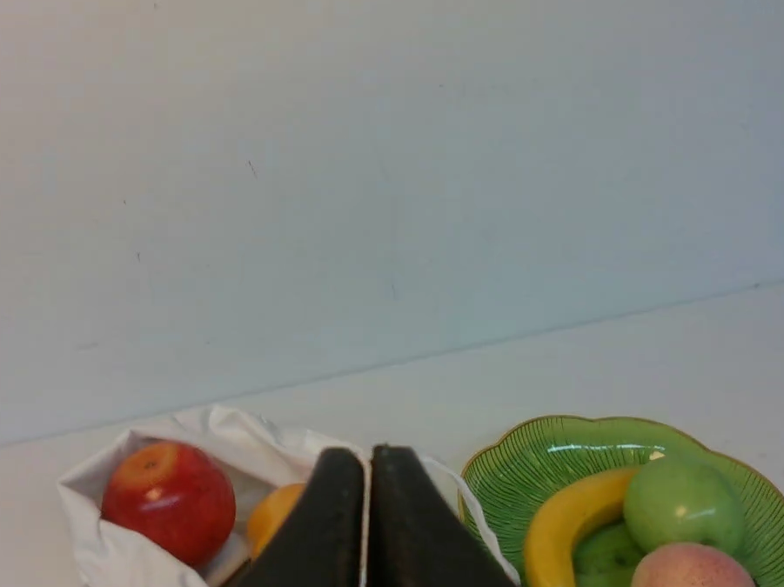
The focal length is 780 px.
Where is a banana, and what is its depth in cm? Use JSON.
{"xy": [582, 506], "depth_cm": 57.5}
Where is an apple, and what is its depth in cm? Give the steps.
Position in the image: (169, 500)
Edge pixels: (118, 465), (231, 528)
Size in the image = sqrt((231 - 118)**2 + (528 - 465)**2) = 129 px
Real size ~ 8.0 cm
Depth = focal length * real size / size in the image = 780 * 8.0 / 129 = 48.4 cm
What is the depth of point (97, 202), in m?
0.63
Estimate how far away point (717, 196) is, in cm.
86.0
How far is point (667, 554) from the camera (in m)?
0.49
